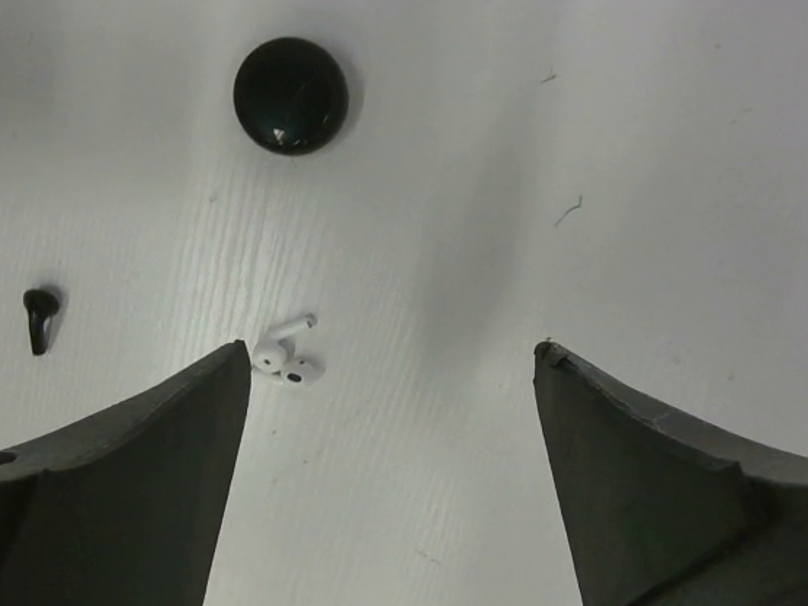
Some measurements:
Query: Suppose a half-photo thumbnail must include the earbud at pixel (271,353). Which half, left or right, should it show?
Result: Left
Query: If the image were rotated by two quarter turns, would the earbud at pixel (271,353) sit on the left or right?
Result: Right
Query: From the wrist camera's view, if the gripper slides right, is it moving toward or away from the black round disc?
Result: Away from
